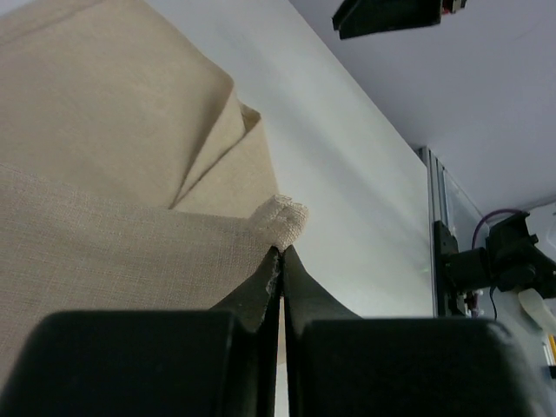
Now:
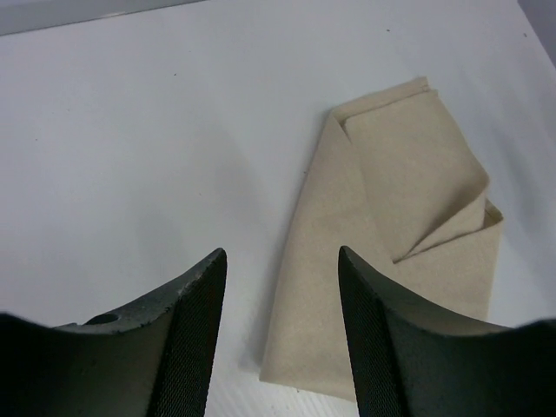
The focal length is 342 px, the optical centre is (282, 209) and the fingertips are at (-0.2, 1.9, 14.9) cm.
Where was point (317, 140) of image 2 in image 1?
out of view
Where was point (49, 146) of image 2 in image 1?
out of view
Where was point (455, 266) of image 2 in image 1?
[233, 188]
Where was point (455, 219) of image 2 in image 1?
[212, 138]
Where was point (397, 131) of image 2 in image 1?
[101, 51]
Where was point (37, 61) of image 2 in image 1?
out of view
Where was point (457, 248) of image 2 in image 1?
[226, 170]
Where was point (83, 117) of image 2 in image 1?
out of view
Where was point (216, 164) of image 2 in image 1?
out of view
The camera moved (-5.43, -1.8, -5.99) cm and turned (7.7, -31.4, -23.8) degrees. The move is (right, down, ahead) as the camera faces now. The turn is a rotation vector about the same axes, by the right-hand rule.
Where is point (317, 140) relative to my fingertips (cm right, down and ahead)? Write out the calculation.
Match in image 1: out of view, so can't triangulate
Depth by eye ≈ 32.5 cm
Right of the camera = (x − centre x) × depth / focal length = (317 − 282) × 32.5 / 342 = 3.3 cm
Down from the camera = (y − centre y) × depth / focal length = (140 − 209) × 32.5 / 342 = -6.6 cm
Offset = (right, down, depth) − fingertips = (3.3, -6.6, 32.5) − (-0.2, 1.9, 14.9) = (3.5, -8.5, 17.6) cm
Between the fingers? no
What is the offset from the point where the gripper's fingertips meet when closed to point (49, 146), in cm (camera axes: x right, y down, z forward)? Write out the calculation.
Match in image 1: out of view, so can't triangulate
Depth by eye ≈ 24.1 cm
Right of the camera ≈ -16.7 cm
Down from the camera ≈ -4.5 cm
Offset = (right, down, depth) − fingertips = (-16.7, -4.5, 24.1) − (-0.2, 1.9, 14.9) = (-16.5, -6.4, 9.2) cm
Between the fingers? no
